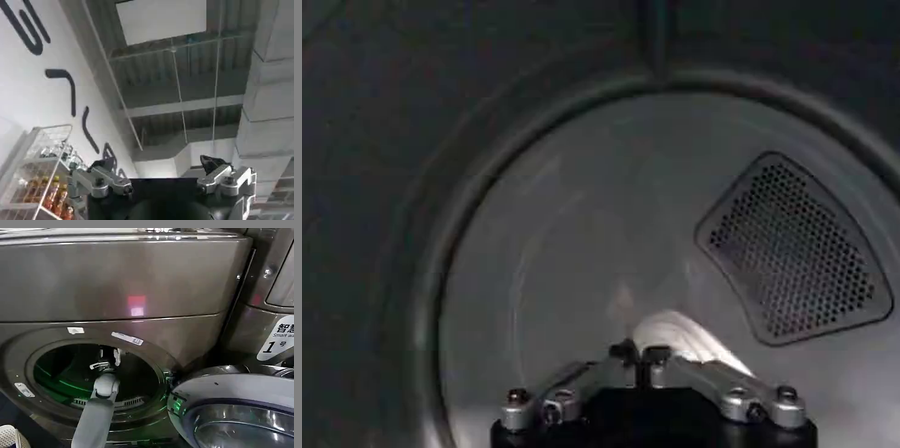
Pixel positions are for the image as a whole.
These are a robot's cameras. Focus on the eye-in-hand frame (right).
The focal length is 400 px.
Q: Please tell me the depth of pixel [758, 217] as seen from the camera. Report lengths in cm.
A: 51.7
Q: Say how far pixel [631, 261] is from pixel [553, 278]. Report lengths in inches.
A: 4.3
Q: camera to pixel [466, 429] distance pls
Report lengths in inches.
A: 19.6
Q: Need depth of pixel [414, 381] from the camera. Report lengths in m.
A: 0.491
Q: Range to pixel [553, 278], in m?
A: 0.549
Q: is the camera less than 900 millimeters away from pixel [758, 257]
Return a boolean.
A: true
